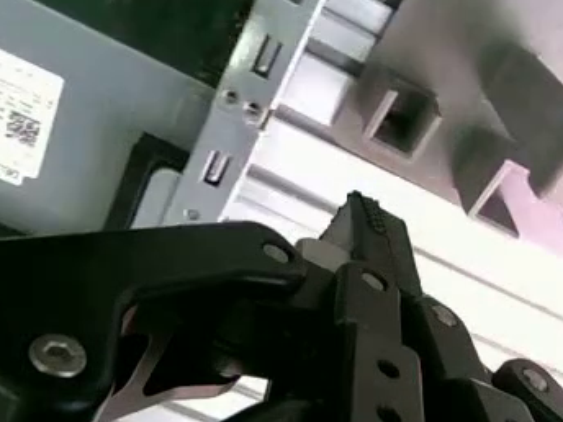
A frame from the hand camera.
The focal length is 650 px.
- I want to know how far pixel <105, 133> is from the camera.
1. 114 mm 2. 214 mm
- 2.
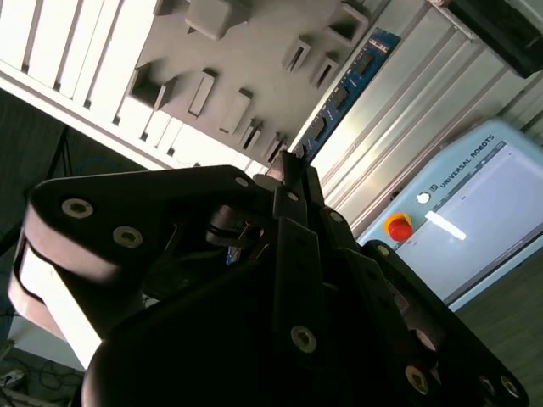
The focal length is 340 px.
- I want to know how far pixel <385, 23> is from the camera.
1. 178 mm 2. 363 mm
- 2.
